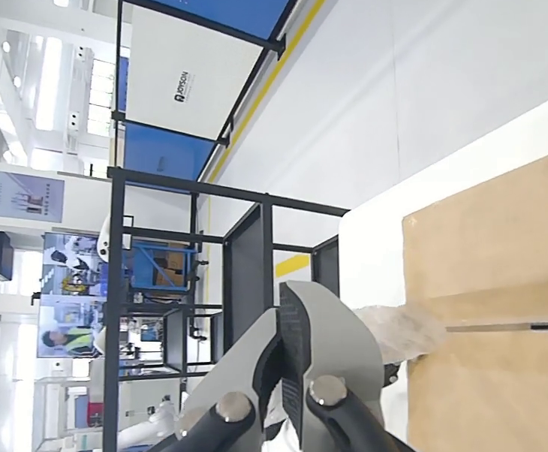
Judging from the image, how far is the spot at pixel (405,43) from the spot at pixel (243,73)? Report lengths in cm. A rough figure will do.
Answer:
183
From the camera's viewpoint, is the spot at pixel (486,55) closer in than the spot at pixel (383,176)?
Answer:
Yes
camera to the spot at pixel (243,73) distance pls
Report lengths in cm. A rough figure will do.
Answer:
325
